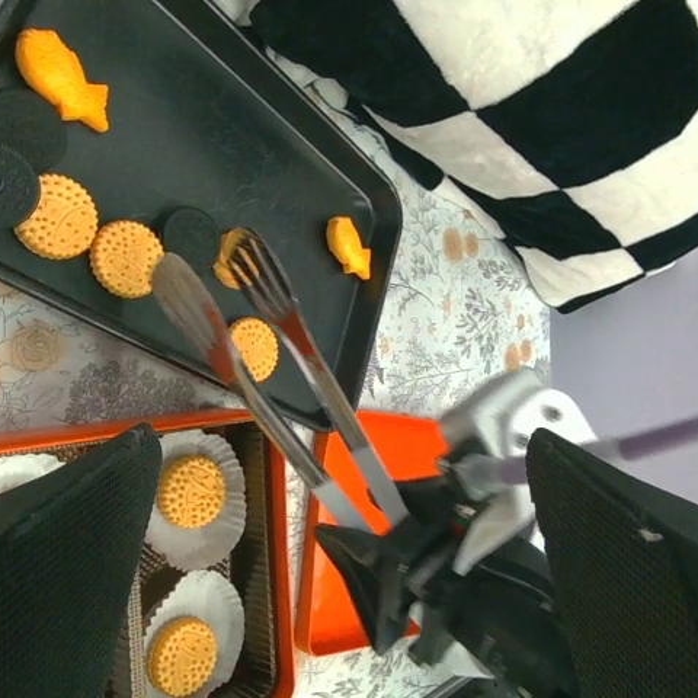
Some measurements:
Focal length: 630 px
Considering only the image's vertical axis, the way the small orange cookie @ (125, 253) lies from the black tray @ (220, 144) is down.
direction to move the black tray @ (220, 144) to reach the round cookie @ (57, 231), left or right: left
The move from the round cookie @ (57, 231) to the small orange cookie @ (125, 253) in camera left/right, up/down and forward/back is 27 mm right, 7 mm down and 34 mm forward.
